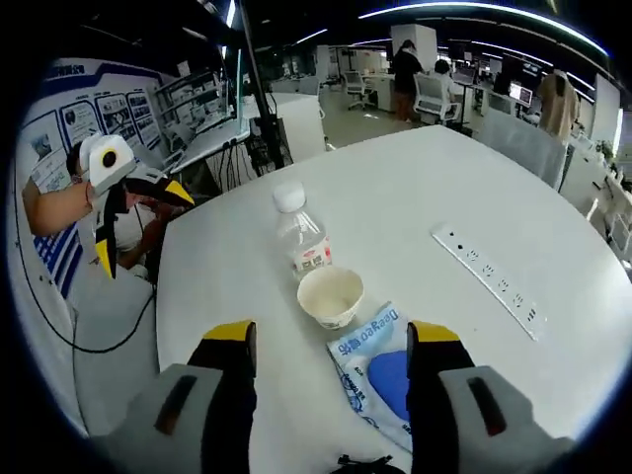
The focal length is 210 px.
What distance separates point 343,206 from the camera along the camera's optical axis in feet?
1.481

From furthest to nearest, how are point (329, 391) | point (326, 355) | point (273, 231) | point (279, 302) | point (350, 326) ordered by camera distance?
point (273, 231), point (279, 302), point (350, 326), point (326, 355), point (329, 391)

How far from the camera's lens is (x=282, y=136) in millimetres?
1940

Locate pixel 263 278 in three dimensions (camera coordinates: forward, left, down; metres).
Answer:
(0.345, 0.111, 0.085)

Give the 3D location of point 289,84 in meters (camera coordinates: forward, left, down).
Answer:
(3.086, 0.677, -2.665)

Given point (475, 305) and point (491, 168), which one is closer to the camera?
point (475, 305)

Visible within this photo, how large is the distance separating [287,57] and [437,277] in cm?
602.1

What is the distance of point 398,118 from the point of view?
3179 mm

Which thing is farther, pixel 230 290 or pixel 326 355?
pixel 230 290

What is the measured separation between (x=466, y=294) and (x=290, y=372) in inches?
11.22

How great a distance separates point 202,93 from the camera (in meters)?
3.335

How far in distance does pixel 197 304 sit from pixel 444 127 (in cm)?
112.1

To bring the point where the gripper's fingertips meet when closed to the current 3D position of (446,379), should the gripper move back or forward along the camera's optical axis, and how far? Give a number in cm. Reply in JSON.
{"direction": "back", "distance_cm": 7.7}

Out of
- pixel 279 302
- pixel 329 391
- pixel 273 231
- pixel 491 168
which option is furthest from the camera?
pixel 491 168

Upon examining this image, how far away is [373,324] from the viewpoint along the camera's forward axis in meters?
0.241

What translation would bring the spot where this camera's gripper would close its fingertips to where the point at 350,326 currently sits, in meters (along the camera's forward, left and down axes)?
(0.140, -0.021, 0.079)

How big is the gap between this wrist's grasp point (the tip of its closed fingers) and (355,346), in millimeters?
141

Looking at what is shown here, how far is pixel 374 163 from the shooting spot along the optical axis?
1.885ft

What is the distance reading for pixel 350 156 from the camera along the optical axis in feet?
2.050

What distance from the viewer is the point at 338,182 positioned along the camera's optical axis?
525 millimetres

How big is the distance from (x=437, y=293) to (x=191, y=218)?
0.629m

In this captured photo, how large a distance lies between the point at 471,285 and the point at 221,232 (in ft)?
1.718

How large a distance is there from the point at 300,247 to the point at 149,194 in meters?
0.227

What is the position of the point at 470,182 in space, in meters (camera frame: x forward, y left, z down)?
(0.465, -0.396, -0.133)

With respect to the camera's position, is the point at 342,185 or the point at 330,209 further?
the point at 342,185

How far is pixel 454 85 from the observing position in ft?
6.434

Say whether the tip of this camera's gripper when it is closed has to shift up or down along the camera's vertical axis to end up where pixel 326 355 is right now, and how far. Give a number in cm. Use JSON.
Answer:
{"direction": "down", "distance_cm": 11.1}
